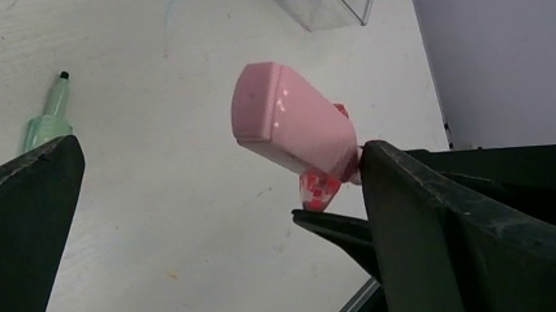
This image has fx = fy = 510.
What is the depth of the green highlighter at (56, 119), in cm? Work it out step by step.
True span ≈ 2.0 cm
Edge pixels: (44, 112), (72, 129)
Span in pixels = √((72 − 44)² + (129 − 112)²) = 33 px
Distance = focal length × true span / span in pixels = 510 × 2.0 / 33 = 30.9 cm
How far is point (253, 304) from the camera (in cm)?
43.6
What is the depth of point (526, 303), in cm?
6.3
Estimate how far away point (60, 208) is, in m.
0.134
